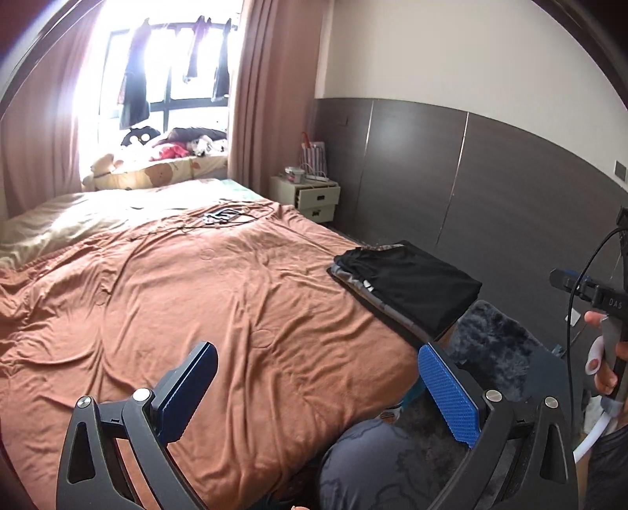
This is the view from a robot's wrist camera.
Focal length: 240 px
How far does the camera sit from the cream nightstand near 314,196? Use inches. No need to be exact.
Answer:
66
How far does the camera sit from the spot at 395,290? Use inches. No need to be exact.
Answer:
21
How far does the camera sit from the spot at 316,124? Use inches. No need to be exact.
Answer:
70
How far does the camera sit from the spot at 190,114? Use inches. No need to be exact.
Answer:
64
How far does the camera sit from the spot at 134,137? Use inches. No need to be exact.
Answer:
53
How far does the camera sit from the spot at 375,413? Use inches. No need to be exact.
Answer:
14
